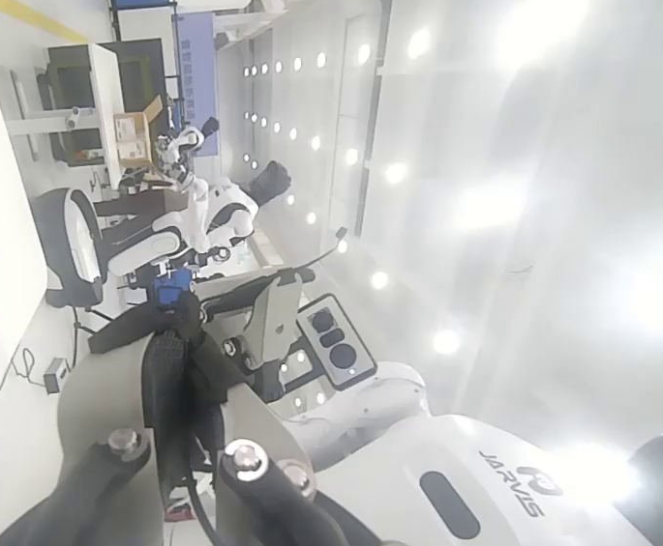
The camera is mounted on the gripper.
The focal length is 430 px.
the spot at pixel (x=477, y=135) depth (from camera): 514 centimetres.
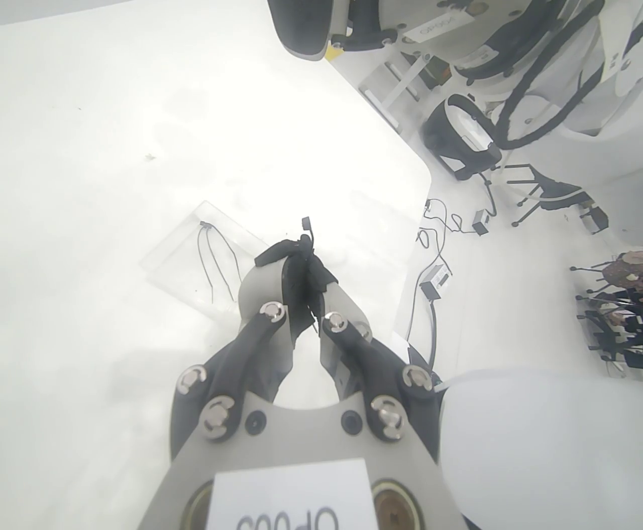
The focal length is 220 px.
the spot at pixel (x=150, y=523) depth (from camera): 5 centimetres.
